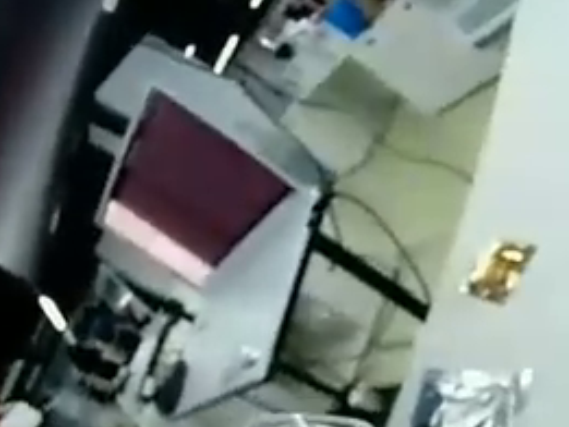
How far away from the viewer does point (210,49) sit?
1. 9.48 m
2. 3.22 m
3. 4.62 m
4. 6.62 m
3
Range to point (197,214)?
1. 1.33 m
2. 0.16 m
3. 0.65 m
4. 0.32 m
3
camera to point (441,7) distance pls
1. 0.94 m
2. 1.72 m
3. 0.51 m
2
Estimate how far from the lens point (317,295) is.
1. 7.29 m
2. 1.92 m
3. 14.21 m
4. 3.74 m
2
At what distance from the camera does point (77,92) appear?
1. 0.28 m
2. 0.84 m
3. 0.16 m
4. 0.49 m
4
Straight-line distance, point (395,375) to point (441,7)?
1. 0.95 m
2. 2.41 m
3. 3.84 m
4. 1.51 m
4
